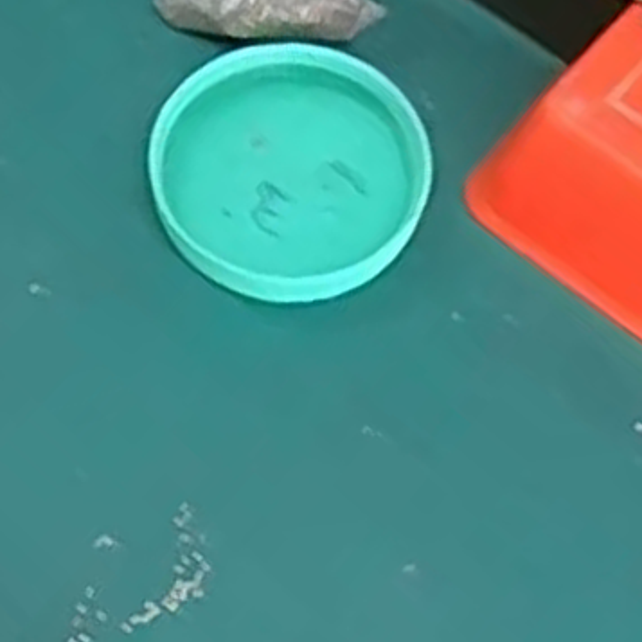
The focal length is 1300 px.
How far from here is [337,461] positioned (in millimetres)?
293

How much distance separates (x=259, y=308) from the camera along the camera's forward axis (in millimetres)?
308

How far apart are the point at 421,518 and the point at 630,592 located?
48mm

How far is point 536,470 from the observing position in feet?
0.973

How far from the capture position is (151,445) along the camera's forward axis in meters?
0.292

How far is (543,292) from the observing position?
0.316m

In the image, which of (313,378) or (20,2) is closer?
(313,378)

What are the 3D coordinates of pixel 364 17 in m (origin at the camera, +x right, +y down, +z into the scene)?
(0.011, -0.081, 0.346)

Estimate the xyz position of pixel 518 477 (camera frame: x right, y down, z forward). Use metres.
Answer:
(0.045, 0.035, 0.296)

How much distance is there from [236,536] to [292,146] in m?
0.100

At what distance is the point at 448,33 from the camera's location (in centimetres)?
34.9

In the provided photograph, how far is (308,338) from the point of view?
0.305 metres

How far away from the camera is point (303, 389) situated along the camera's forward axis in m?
0.300

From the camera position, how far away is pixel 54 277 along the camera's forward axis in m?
0.310

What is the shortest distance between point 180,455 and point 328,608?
0.155 feet

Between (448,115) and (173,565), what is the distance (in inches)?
5.48

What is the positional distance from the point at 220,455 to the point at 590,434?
0.279 ft

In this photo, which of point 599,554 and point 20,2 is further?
point 20,2

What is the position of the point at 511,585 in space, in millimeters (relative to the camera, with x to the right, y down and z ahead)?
(41, 58, 285)

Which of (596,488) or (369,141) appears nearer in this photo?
(596,488)

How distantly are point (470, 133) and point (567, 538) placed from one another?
110 millimetres
